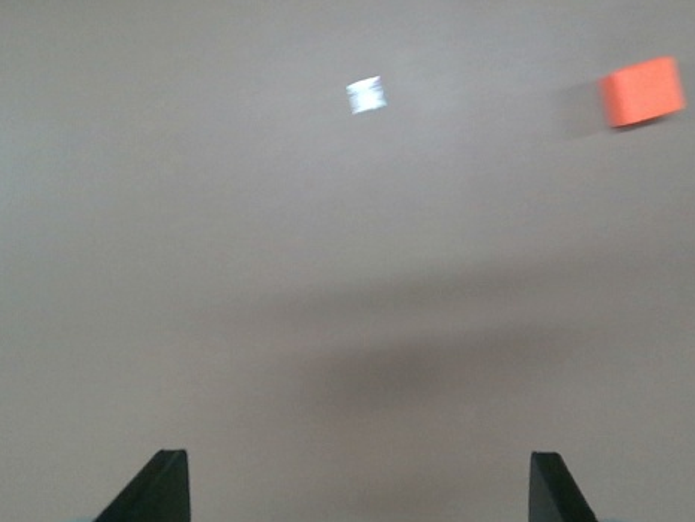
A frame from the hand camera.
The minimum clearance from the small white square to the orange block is 0.203 meters.
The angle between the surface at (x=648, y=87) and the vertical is 88 degrees.
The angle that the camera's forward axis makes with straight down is 11 degrees.
